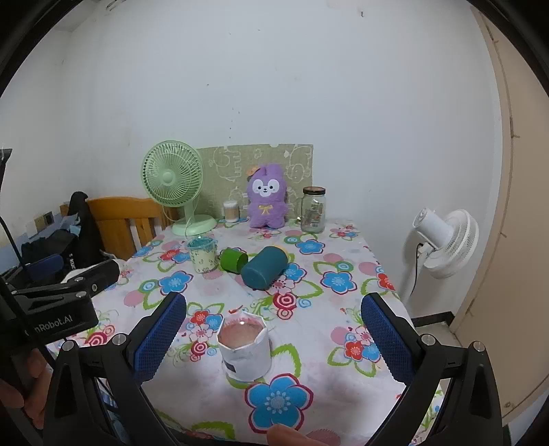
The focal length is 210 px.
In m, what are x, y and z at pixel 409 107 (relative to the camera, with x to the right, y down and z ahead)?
(0.546, -0.504, 0.599)

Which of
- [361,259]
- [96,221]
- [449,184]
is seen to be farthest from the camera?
[96,221]

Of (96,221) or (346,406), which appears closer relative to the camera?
(346,406)

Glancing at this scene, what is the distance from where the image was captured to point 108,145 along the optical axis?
0.728 metres

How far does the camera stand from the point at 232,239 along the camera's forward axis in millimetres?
650

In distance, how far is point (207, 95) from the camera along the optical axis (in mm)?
648

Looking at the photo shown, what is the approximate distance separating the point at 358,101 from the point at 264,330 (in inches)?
31.06

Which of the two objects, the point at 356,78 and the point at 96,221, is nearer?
the point at 356,78

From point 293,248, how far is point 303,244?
0.036 m

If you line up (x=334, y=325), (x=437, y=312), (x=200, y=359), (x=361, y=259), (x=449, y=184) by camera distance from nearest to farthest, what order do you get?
(x=200, y=359) → (x=334, y=325) → (x=361, y=259) → (x=449, y=184) → (x=437, y=312)

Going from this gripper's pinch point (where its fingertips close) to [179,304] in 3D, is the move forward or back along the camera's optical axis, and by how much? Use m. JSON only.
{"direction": "back", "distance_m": 0.032}

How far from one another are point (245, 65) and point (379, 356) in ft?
3.017

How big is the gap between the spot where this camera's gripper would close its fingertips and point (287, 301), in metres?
0.277

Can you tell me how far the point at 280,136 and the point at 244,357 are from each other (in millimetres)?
698

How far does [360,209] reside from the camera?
0.781 metres

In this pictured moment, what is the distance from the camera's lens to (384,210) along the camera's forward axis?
0.774m

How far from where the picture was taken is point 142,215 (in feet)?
2.687

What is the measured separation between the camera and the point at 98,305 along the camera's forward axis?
0.336 meters

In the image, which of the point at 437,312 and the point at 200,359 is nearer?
the point at 200,359

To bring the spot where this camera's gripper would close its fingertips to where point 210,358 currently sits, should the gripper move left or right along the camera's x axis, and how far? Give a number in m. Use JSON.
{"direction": "left", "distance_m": 0.095}

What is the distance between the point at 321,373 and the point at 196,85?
936mm

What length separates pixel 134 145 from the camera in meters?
0.730

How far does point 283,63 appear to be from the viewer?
58.7cm

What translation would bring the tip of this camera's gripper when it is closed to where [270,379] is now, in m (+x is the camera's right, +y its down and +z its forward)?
(-0.005, 0.159, 0.107)

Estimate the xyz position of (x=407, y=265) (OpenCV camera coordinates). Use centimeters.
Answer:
(64.0, 15.0, 85.7)

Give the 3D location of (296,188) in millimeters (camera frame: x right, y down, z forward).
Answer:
(89, -170, 772)

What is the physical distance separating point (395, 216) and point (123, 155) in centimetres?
124.0
